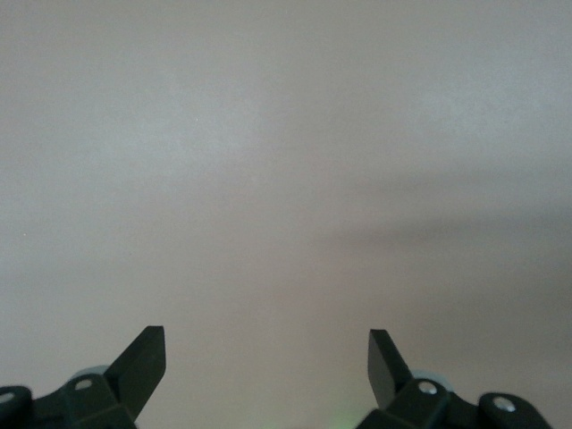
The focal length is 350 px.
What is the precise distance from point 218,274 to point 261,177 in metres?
0.192

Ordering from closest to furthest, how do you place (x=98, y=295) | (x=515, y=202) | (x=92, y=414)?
(x=92, y=414) → (x=515, y=202) → (x=98, y=295)

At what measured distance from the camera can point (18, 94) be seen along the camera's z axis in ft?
1.891

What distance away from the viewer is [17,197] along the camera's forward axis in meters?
0.608

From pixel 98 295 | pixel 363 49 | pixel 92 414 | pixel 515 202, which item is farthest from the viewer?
pixel 98 295

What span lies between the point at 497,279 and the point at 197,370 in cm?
57.9

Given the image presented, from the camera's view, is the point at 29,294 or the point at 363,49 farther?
the point at 29,294

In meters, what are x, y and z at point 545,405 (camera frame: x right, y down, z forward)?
(0.487, 0.354, 0.653)

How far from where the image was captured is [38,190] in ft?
1.985

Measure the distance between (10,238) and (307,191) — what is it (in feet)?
1.784

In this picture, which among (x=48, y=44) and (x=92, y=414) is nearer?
(x=92, y=414)

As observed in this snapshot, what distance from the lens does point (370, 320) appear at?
632mm

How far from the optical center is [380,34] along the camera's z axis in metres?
0.546

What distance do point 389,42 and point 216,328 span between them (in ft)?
1.886

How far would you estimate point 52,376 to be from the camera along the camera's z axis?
66.9 cm

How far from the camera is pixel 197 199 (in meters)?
0.600

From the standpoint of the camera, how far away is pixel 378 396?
136 mm

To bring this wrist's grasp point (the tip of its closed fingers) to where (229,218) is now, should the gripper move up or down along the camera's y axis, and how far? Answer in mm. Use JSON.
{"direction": "up", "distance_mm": 62}

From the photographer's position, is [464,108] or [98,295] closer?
[464,108]

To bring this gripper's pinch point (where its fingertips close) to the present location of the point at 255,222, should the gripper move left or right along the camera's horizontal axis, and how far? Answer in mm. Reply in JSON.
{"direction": "left", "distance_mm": 48}

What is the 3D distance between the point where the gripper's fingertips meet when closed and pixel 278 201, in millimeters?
442

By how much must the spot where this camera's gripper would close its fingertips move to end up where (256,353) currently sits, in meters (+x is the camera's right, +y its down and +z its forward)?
(-0.051, 0.192, 0.485)

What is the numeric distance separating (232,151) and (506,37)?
0.472 meters

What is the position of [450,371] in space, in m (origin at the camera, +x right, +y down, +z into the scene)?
(0.305, 0.288, 0.646)

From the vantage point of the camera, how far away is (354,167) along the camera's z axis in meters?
0.584

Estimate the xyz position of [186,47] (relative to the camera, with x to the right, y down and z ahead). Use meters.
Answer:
(-0.166, -0.276, 0.556)

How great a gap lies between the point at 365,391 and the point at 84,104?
0.722m
